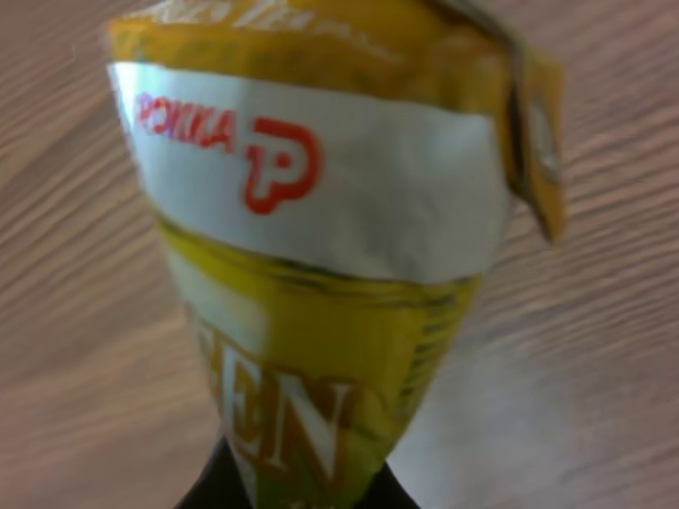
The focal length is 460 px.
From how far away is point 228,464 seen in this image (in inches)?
2.52

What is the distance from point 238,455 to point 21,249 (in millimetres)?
245

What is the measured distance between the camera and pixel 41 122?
0.740 ft

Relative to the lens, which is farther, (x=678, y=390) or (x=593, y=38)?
(x=678, y=390)

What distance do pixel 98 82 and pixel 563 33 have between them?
22.0 centimetres

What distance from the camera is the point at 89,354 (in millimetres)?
259

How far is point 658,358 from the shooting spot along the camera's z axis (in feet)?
0.810

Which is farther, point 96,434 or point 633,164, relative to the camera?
point 96,434

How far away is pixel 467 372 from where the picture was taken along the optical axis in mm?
253

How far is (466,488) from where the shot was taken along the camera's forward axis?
10.60 inches

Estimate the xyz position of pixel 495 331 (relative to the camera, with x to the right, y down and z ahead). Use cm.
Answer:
(8.0, 4.0, 24.7)

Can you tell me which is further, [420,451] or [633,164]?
[420,451]

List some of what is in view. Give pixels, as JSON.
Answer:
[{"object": "packet", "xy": [330, 255]}]

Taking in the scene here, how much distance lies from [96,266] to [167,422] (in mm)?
103

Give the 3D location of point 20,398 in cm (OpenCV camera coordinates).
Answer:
(-20.0, 9.0, 26.8)

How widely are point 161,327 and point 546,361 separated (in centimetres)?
20.9

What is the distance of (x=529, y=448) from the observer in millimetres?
262

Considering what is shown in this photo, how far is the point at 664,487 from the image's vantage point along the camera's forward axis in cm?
26.5
